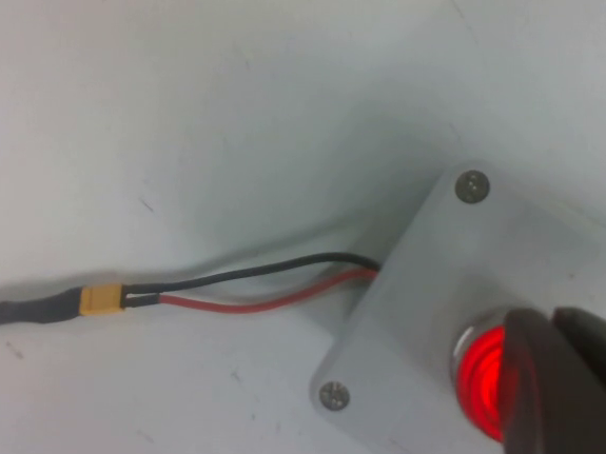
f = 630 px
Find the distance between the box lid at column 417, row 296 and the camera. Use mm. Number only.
146
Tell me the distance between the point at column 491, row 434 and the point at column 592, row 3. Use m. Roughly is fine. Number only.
0.14
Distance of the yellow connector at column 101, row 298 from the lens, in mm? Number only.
231
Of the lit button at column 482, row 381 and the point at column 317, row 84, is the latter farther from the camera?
yep
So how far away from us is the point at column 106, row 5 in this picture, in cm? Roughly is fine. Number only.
23
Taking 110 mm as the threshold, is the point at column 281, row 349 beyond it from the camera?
yep
